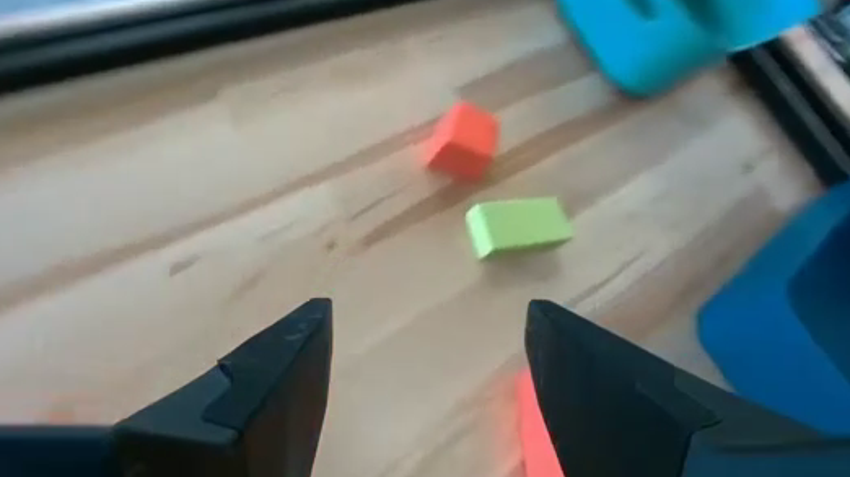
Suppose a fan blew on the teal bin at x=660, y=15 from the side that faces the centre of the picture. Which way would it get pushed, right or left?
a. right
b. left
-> a
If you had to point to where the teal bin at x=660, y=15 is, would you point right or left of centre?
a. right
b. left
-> a
